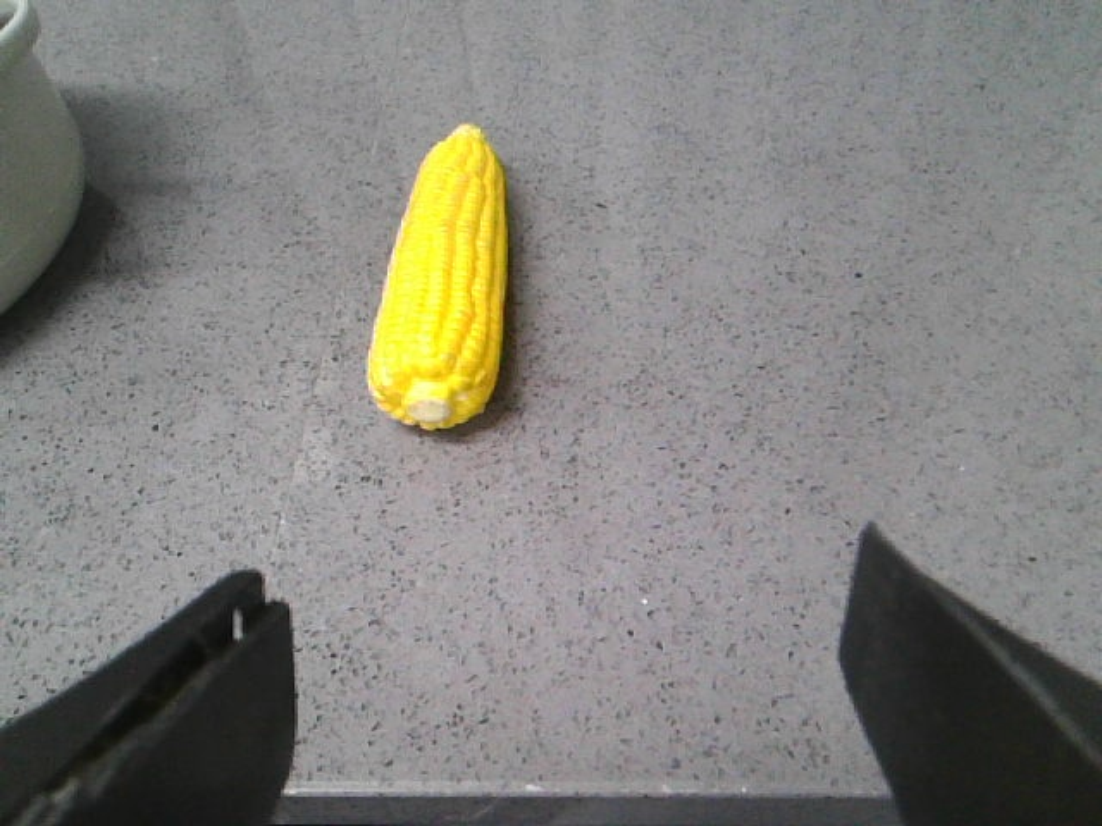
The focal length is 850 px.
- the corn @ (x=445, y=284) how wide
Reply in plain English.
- For the corn @ (x=445, y=284), the width is 51 millimetres.
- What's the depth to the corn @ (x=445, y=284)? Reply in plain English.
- In camera coordinates, the corn @ (x=445, y=284) has a depth of 330 millimetres.
